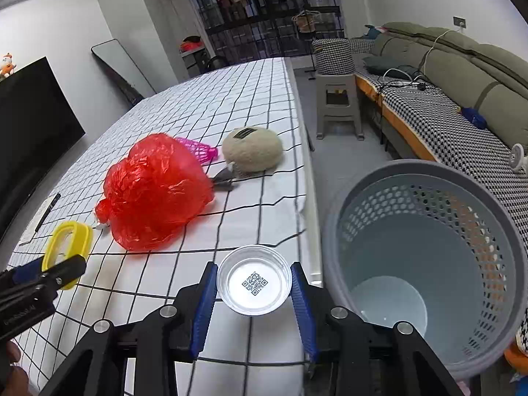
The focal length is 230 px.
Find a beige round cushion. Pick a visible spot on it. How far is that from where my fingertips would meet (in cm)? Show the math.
Where the fingertips would meet: at (255, 280), depth ≈ 12.9 cm
Beige round cushion: at (254, 149), depth ≈ 22.9 cm
Ahead = object depth − fingertip depth = 22.9 − 12.9 = 10.0 cm
Right of the fingertips ≈ 0.0 cm
Down from the fingertips ≈ -10.9 cm
Distance = √(ahead² + right² + down²) = √(10.0² + 0.0² + (-10.9)²) = 14.8 cm
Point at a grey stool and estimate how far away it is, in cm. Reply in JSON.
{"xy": [338, 104], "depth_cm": 144.5}
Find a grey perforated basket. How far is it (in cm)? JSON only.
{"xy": [431, 261], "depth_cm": 28.7}
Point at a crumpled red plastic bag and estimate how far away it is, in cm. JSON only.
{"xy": [157, 191], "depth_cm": 19.0}
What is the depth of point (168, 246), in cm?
21.5
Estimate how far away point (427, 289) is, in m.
0.311
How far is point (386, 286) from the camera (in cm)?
37.6
